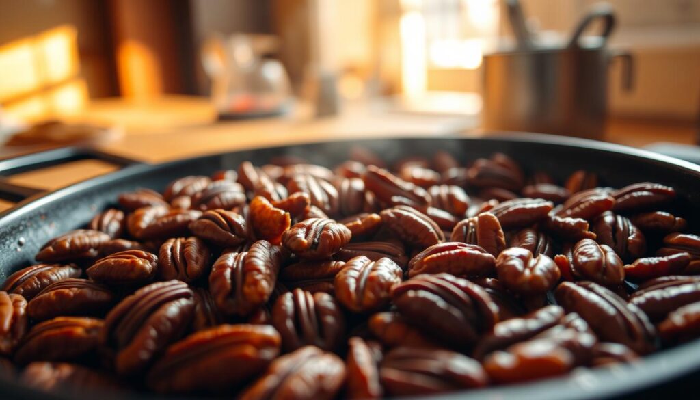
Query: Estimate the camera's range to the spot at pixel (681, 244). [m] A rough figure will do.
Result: 0.21 m
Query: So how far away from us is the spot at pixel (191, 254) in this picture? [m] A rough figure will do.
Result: 0.21 m
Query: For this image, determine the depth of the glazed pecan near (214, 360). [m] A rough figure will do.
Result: 0.17 m
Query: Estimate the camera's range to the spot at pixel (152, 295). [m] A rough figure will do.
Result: 0.18 m
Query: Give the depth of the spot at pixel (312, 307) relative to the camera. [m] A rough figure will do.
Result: 0.18 m
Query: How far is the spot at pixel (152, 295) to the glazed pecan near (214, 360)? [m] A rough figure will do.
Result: 0.03 m
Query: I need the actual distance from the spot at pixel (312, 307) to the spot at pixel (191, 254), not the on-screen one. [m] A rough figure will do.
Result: 0.04 m
